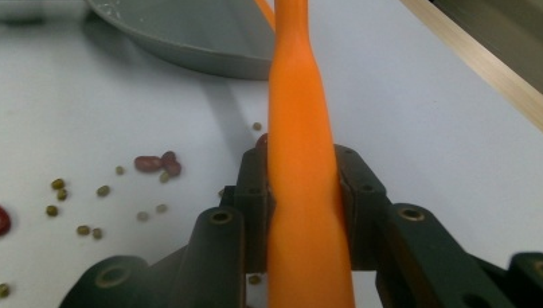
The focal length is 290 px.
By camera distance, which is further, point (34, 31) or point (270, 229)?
point (34, 31)

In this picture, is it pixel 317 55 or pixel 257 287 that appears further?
pixel 317 55

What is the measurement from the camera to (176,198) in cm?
14.9

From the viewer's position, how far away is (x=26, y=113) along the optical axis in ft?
0.535

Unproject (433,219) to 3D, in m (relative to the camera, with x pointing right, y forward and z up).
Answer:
(0.037, 0.067, -0.015)

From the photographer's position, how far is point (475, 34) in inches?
47.17

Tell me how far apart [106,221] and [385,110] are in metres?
0.193

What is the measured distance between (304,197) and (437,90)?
0.728 feet

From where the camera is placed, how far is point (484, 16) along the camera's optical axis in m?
1.154

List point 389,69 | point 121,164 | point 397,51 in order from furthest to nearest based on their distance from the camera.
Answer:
point 397,51 > point 389,69 > point 121,164

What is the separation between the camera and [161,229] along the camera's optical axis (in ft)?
0.454

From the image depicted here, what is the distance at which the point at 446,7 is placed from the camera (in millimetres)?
1276

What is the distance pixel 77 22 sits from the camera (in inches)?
8.54

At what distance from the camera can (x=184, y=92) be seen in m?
0.194

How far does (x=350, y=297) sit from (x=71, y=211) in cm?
13.1

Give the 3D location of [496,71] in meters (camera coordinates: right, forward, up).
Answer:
(0.248, 0.319, 0.090)

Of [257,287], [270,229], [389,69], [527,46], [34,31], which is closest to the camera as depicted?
[270,229]

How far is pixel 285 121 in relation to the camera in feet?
0.306

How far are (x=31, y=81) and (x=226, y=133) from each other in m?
0.124

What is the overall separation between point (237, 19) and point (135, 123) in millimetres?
134

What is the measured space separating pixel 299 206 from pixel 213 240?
2.7 cm

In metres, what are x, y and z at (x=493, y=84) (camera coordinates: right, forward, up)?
(0.231, 0.301, 0.073)

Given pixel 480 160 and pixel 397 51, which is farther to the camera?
pixel 397 51
